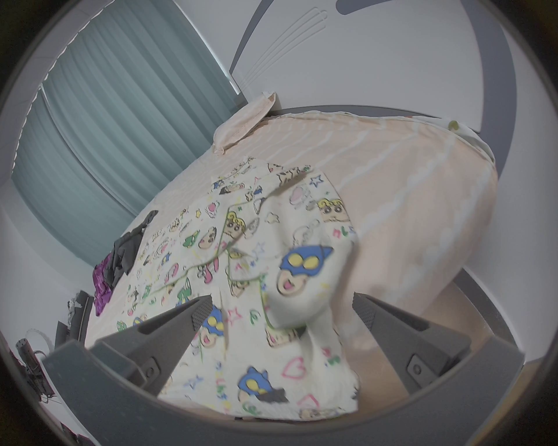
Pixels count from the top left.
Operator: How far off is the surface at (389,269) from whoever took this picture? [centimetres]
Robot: 11.5cm
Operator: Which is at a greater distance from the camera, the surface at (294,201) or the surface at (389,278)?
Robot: The surface at (294,201)
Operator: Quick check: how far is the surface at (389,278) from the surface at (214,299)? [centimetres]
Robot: 19.7cm
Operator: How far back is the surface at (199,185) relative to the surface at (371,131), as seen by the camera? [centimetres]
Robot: 26.2cm
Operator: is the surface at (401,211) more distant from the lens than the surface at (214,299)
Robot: No
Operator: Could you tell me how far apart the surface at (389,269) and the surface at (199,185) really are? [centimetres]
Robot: 58.6cm
